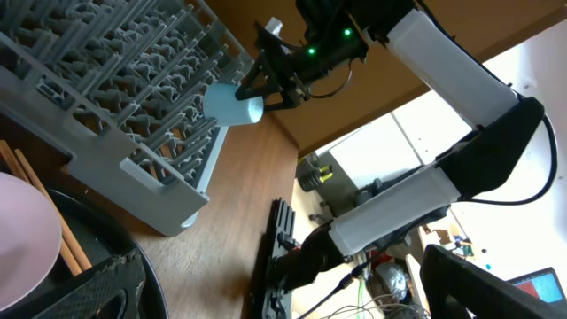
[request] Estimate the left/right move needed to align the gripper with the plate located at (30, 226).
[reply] left: 236 mm
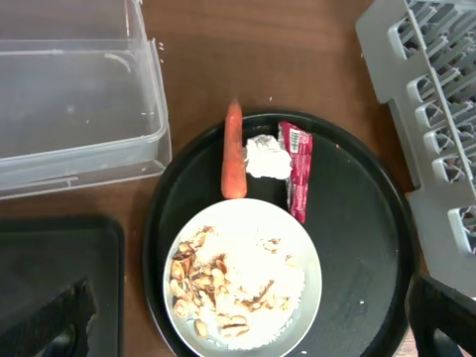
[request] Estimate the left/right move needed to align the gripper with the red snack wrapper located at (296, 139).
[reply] right: 58 mm
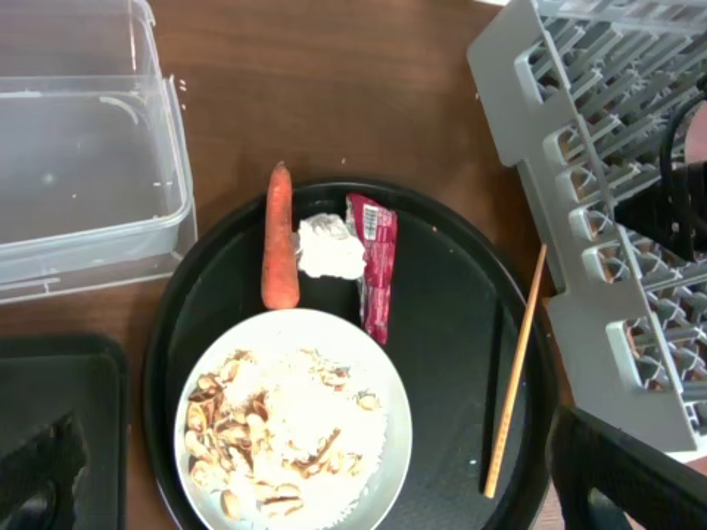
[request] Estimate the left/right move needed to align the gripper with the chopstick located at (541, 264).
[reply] right: 223 mm
